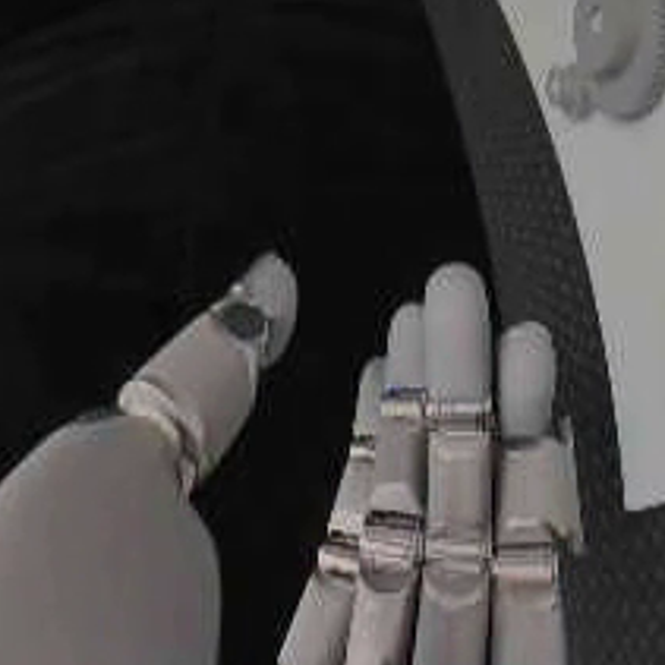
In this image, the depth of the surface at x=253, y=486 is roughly 0.642 meters.
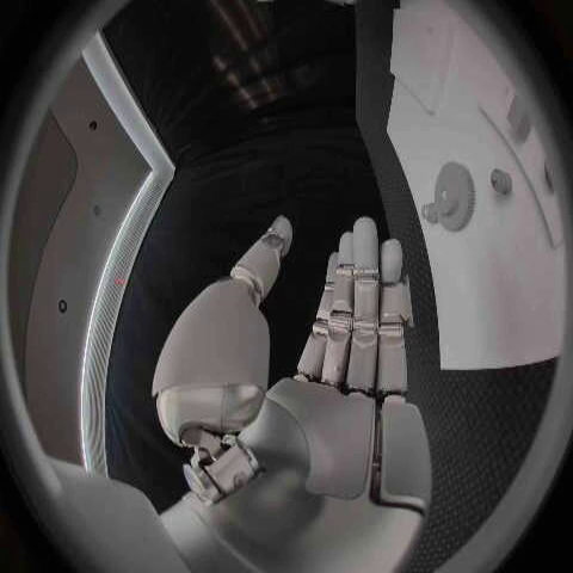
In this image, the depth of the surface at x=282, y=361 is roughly 0.632 meters.
